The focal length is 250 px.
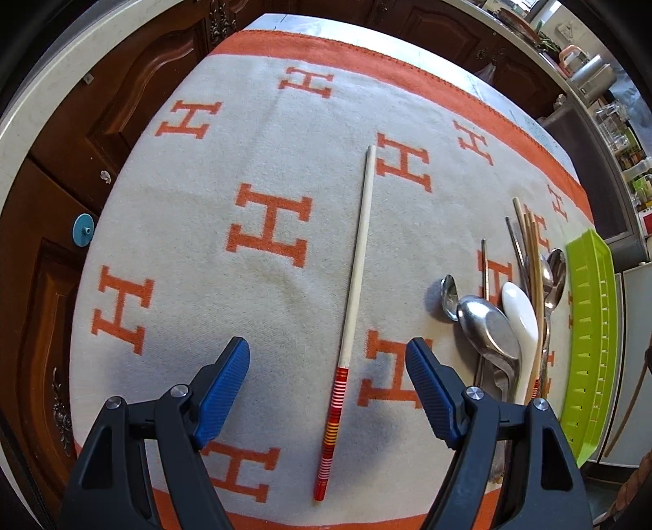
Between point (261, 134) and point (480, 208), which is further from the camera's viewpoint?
point (480, 208)

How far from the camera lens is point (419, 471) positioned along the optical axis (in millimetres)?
125

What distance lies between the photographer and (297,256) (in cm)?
14.0

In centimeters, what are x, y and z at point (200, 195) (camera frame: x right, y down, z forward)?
(-7.7, -5.0, 13.7)

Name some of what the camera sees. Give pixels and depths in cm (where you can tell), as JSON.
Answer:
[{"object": "long pale chopstick", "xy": [358, 261], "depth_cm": 14.3}, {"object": "green tray", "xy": [590, 326]}, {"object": "soft cloth", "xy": [195, 245], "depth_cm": 13.1}]

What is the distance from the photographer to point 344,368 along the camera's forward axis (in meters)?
0.131

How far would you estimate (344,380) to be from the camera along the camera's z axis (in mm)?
129

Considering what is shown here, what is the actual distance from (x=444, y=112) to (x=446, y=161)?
0.079 m

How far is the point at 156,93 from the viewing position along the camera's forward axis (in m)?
0.217

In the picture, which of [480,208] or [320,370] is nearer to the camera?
[320,370]

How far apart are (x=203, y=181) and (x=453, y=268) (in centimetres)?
17.7

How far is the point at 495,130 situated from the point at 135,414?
15.47 inches

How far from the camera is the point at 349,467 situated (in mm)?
120

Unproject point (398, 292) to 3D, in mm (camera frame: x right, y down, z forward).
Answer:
(45, 9, 147)

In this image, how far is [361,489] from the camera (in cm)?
11.7

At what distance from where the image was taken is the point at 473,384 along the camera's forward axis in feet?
0.475

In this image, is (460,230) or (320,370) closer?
(320,370)

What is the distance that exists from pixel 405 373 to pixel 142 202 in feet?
0.659
